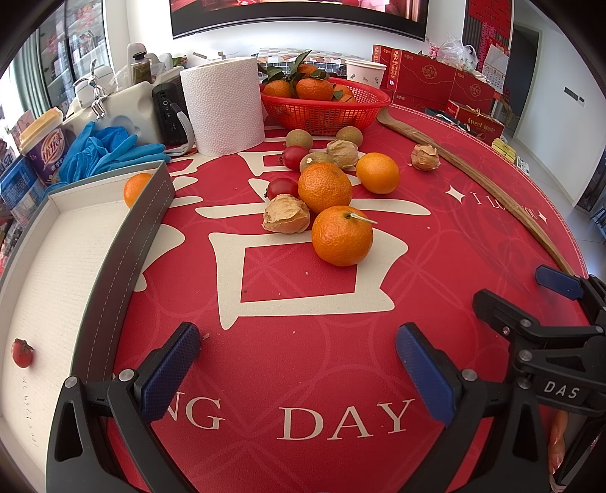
What's the distance from my viewpoint to point [294, 285]?
0.129 meters
i need the depth for point [245, 89]
0.171 meters
Depth-wise, point [346, 154] or point [288, 190]: which comes first?
point [288, 190]
Now find how far point [189, 204] is from point [294, 285].
0.112 meters
Give me the range from the camera to point [189, 204].
0.170 meters
